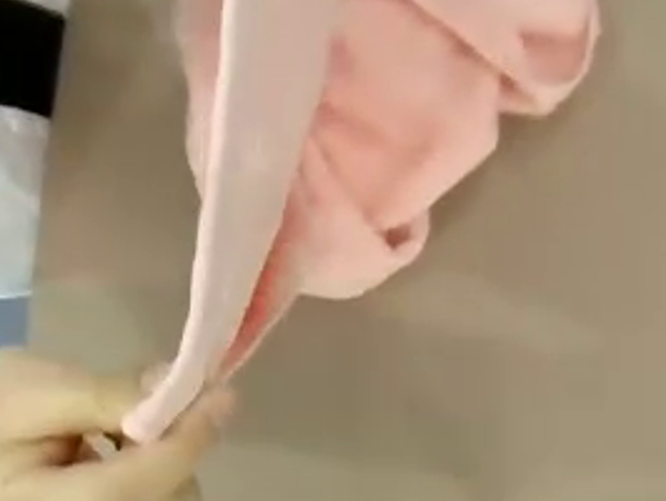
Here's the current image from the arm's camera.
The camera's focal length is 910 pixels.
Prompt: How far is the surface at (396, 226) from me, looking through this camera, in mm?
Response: 633 millimetres

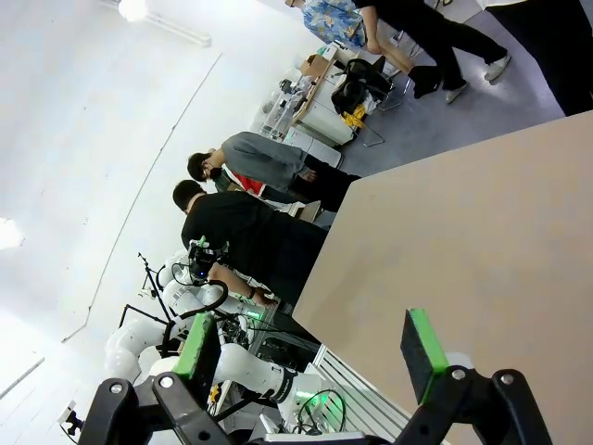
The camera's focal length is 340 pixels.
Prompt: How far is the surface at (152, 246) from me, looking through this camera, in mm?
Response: 3538 millimetres

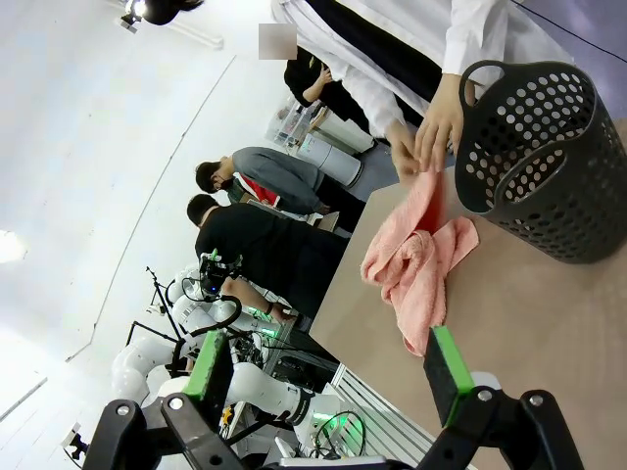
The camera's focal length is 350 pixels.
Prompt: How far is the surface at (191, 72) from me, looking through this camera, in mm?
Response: 3498 millimetres

